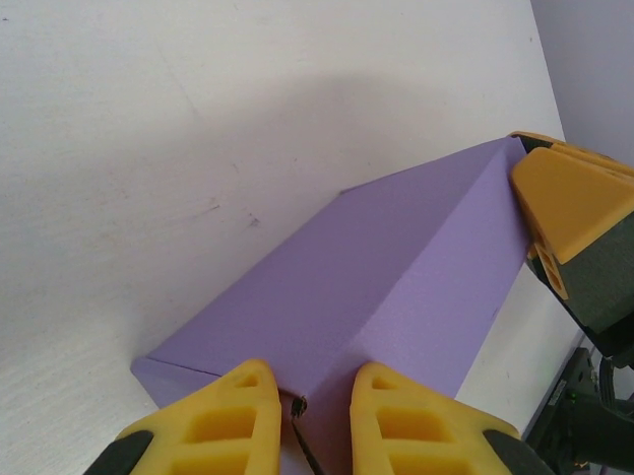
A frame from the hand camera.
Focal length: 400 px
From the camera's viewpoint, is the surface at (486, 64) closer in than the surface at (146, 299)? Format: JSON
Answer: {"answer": false}
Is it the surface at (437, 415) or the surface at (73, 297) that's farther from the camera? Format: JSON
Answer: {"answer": "surface at (73, 297)"}
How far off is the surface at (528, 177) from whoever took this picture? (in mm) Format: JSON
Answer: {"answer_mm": 142}
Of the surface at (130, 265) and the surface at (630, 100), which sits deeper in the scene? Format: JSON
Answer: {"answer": "surface at (630, 100)"}
